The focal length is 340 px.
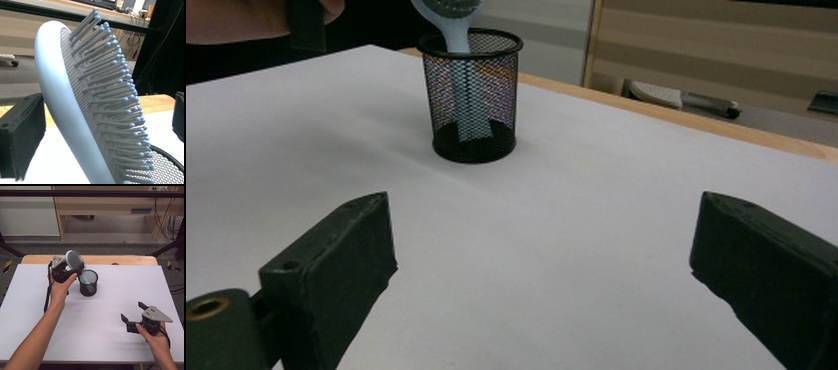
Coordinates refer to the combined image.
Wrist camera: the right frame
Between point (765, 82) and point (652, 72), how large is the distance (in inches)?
14.91

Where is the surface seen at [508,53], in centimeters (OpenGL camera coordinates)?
(-0.2, 10.1, -25.8)

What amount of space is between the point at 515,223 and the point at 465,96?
11.1 centimetres

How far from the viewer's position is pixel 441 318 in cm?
18.2

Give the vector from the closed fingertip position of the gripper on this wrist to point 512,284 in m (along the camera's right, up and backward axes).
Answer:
(-0.008, -0.053, -0.088)

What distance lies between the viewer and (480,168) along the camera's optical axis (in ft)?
0.990

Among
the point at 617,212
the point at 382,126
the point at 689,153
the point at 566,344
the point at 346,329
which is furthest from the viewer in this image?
the point at 382,126

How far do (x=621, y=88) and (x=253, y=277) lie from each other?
2039mm

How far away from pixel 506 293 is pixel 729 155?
273 millimetres

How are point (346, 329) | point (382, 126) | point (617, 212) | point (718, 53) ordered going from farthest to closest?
point (718, 53)
point (382, 126)
point (617, 212)
point (346, 329)

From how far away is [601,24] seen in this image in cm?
136.1

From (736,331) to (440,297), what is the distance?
0.163 metres

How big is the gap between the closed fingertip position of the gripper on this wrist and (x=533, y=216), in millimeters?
139

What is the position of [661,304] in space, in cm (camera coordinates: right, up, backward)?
(8.7, -6.9, -19.1)

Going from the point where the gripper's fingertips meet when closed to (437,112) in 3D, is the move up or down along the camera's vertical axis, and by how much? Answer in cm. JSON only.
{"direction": "up", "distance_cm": 7.0}

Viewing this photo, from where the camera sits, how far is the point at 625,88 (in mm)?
1960

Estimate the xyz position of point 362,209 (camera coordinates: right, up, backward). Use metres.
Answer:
(-0.037, -0.006, -0.082)

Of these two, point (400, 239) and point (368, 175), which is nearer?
point (400, 239)

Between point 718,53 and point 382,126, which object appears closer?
point 382,126

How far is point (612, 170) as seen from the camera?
0.999 ft

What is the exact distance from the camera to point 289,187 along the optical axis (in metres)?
0.273

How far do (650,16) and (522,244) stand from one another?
4.331 ft

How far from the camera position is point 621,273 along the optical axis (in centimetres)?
20.9

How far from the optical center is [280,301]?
59 mm

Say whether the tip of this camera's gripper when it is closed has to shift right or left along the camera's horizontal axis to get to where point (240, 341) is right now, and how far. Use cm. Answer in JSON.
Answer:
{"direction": "left", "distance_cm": 5.0}

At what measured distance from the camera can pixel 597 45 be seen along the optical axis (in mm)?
1417
